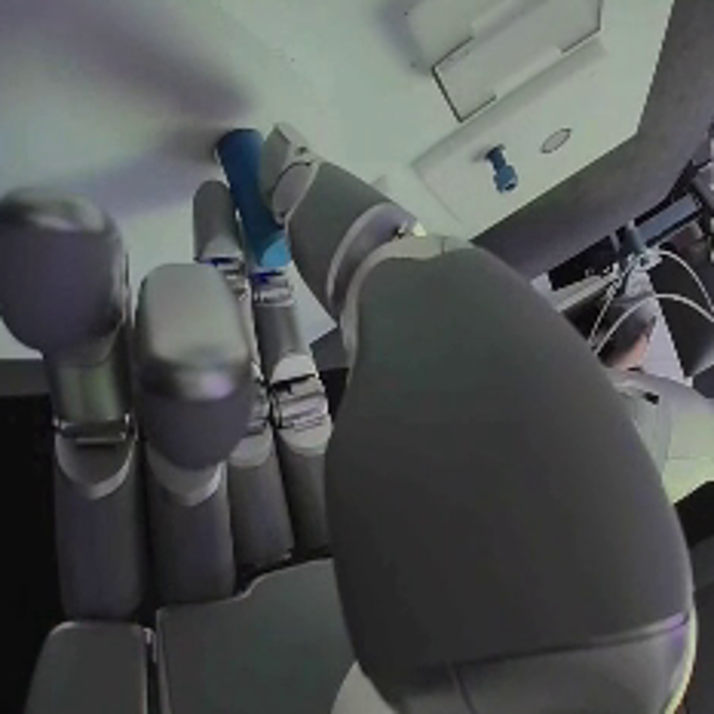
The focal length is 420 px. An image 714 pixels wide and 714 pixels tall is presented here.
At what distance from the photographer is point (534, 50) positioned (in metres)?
0.129

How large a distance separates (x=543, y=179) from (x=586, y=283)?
1.537 meters

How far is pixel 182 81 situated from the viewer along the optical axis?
0.356 feet

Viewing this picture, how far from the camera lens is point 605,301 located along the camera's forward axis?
61.10 inches

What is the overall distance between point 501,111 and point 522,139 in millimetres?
37

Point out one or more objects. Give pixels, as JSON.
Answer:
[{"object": "small blue peg", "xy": [252, 194]}]

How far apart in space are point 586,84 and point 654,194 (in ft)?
1.538

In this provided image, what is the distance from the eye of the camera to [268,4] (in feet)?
0.323

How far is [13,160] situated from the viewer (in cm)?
10.0

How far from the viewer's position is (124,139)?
117 mm

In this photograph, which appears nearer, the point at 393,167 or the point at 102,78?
the point at 102,78

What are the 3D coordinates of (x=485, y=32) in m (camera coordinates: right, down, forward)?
(0.043, -0.086, 0.116)

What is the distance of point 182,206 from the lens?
16.1 cm

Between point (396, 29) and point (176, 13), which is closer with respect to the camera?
point (176, 13)

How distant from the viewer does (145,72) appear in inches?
3.92

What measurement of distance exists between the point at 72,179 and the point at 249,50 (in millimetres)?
73

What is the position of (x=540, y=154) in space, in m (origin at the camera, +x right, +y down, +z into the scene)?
(0.120, -0.104, 0.239)

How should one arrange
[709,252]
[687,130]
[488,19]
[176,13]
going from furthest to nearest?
[709,252], [687,130], [488,19], [176,13]
